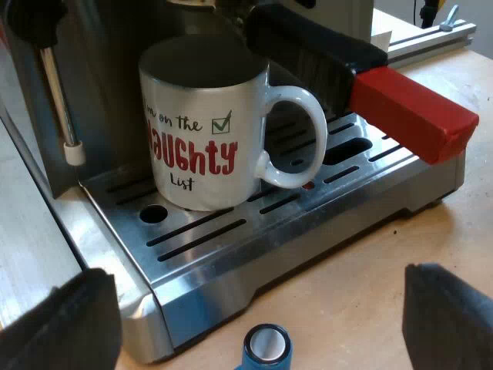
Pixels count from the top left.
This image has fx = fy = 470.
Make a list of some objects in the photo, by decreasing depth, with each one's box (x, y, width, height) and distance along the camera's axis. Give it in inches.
1. silver espresso machine: [0, 0, 465, 363], 11.9 in
2. white mug: [139, 35, 188, 175], 10.5 in
3. blue cylindrical object: [236, 324, 57, 46], 9.0 in
4. black and red portafilter: [244, 4, 235, 160], 7.3 in

